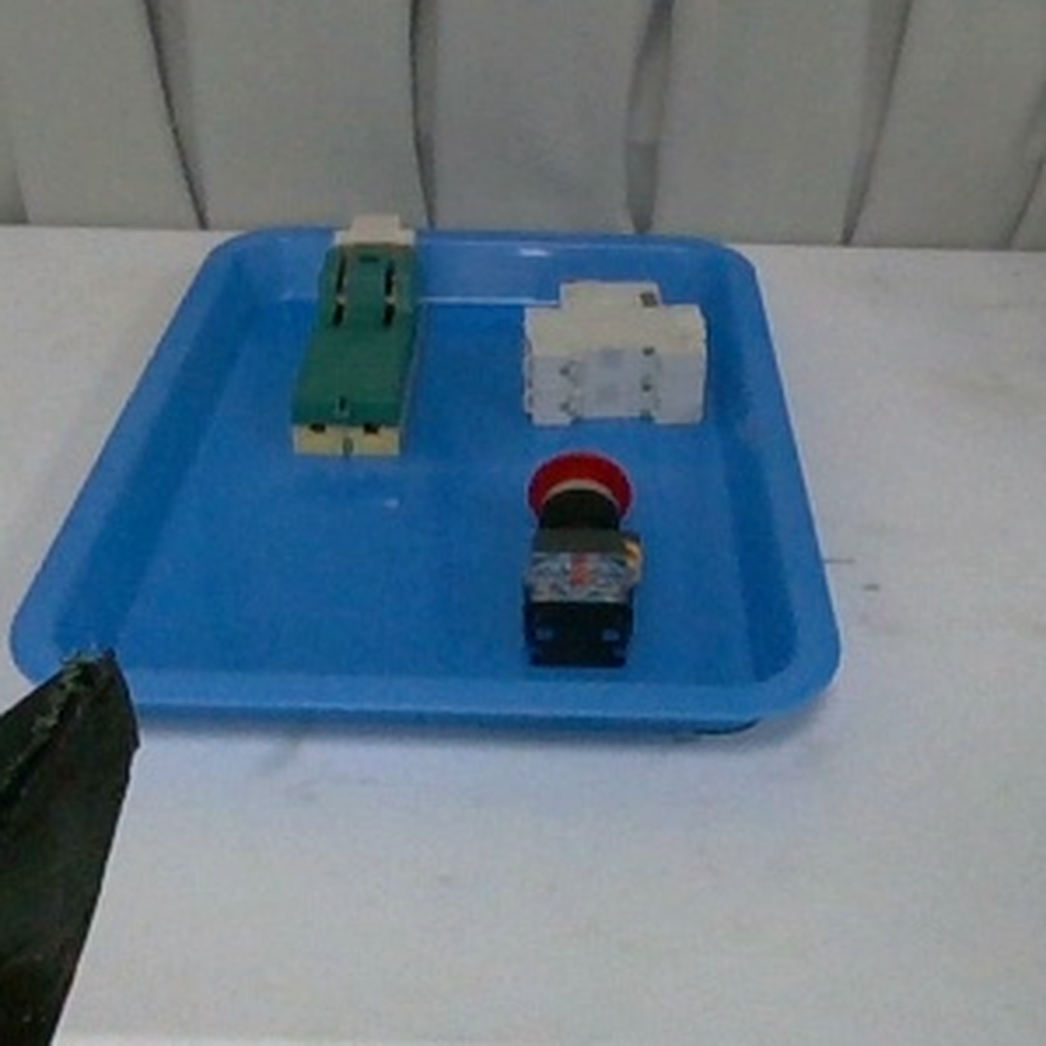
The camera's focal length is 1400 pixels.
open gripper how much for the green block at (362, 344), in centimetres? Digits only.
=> 4.6
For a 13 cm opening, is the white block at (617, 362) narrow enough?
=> Yes
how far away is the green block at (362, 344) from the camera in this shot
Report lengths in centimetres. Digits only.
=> 59.0
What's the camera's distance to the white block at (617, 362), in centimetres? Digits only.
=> 57.7
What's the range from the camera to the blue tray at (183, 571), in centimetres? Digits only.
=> 50.6
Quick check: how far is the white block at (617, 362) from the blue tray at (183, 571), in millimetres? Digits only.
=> 192
